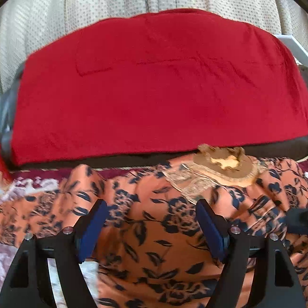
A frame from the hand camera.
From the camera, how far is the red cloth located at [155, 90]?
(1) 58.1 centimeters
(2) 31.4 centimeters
2
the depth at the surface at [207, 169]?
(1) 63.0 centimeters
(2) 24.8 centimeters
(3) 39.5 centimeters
2
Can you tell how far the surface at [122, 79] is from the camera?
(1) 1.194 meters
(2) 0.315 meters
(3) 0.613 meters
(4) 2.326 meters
2
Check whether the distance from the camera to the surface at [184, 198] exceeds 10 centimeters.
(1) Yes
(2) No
1
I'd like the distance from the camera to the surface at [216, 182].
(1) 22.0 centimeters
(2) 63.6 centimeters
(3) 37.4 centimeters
1
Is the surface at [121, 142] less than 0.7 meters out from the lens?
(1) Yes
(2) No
1
